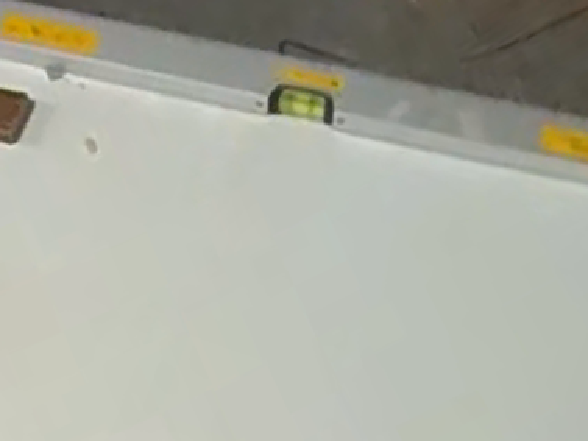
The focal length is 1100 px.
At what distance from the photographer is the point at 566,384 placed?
2.575 feet

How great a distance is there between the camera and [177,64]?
2.973 feet

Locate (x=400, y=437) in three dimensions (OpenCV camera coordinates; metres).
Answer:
(0.073, 0.150, 0.762)

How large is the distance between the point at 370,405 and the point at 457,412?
0.06 meters

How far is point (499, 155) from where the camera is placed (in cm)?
87.1

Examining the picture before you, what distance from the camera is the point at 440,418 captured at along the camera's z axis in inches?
30.42

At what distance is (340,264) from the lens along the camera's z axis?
0.83m

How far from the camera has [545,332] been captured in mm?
804

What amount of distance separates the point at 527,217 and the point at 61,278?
1.158 feet

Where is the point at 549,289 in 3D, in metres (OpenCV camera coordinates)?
(0.185, 0.050, 0.819)

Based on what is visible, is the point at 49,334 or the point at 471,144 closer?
the point at 49,334

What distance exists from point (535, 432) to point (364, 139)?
0.863 ft

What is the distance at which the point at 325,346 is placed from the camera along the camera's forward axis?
0.80 metres

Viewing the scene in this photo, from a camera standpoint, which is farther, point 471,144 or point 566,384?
point 471,144

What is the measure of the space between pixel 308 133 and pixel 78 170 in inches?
7.26

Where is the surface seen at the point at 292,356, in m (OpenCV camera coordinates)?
(-0.001, 0.098, 0.797)

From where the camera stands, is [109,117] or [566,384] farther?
[109,117]

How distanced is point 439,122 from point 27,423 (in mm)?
392

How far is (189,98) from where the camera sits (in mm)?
897

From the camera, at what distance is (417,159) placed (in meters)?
0.87

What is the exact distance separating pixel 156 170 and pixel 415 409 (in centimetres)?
27.4
